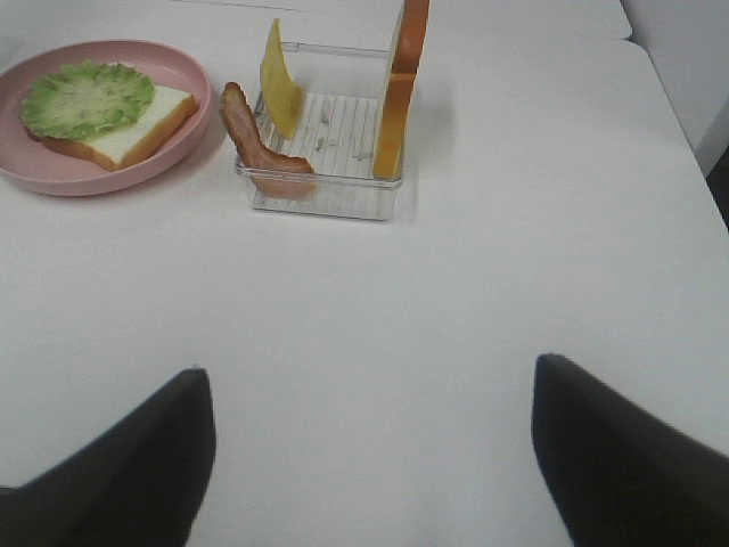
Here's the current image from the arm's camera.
If the gripper moves 20 centimetres in the direction it points, is it still short of the bread at (120, 148), or not?
A: Yes
B: No
Answer:
A
For alignment with the bread at (120, 148), would you move the gripper left or right?
A: right
B: left
Answer:
B
